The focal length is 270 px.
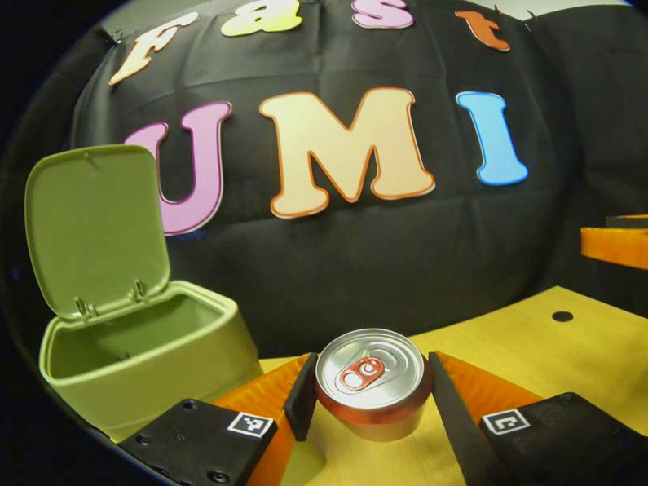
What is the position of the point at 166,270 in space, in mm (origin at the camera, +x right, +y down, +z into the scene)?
(-202, 39, 283)

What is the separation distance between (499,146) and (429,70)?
11.21 inches

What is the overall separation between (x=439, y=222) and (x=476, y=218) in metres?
0.095

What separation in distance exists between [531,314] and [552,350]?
5.81 inches

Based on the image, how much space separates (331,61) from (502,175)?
20.54 inches

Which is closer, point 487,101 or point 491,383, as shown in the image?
point 491,383

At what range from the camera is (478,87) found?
47.4 centimetres

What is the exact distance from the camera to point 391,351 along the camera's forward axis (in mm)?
115

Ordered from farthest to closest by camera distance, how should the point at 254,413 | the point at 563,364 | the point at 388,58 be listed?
the point at 388,58, the point at 563,364, the point at 254,413

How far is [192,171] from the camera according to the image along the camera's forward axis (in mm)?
477

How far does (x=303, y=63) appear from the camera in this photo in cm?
46.0

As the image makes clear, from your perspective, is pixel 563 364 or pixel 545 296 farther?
pixel 545 296

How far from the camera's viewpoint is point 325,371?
0.378ft

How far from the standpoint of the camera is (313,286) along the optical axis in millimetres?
530

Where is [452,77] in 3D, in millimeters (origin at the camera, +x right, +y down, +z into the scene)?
(302, -487, 472)

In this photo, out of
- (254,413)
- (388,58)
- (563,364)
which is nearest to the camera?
(254,413)

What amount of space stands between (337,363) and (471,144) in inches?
23.68

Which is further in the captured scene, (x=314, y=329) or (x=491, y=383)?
(x=314, y=329)

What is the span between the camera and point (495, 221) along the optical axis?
50.2 centimetres

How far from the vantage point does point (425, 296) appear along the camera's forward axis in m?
0.534

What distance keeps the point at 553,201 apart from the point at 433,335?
542 millimetres

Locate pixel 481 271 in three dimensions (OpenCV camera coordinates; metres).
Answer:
(0.362, 0.078, 0.518)

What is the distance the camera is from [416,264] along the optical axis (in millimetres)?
524
